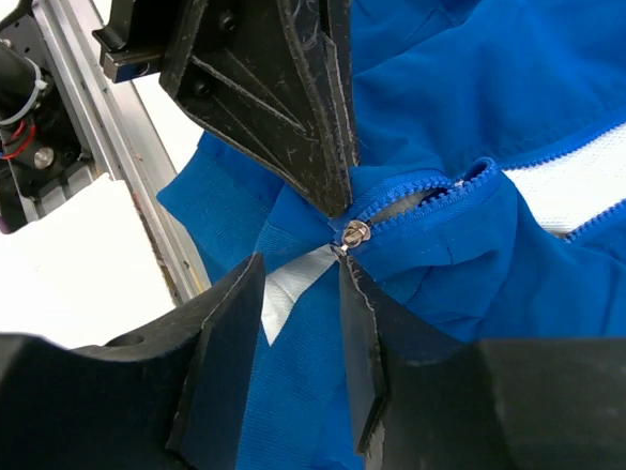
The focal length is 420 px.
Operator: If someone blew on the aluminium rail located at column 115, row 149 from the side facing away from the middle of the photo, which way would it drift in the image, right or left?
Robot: right
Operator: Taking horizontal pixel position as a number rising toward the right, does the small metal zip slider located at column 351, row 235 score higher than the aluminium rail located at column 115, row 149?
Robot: yes
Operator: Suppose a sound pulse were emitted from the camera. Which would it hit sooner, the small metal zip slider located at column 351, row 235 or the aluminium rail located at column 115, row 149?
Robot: the small metal zip slider
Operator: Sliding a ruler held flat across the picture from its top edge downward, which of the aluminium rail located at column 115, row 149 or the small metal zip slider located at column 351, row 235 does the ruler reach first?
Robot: the aluminium rail
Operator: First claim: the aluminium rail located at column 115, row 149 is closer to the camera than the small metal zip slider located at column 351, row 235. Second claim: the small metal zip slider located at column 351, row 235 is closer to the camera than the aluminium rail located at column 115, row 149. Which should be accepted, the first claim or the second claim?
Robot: the second claim
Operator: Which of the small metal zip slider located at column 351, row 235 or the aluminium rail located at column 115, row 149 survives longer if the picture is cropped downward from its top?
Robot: the small metal zip slider
